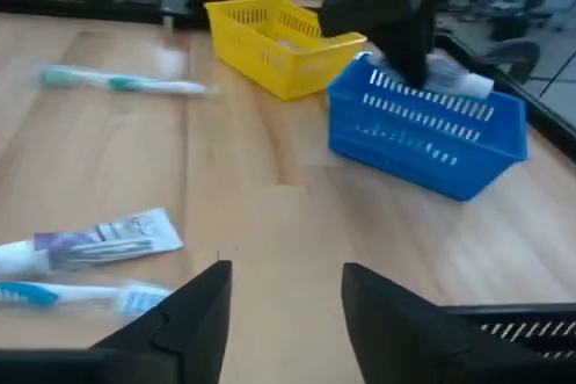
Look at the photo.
In the unaltered camera image, is the wrapped toothbrush at (19, 294) to the right or left of the gripper?
Options: left | right
left
To slide the wrapped toothbrush at (19, 294) toward the centre of the photo, which side of it should you push on, right or left?
Options: right | left
left
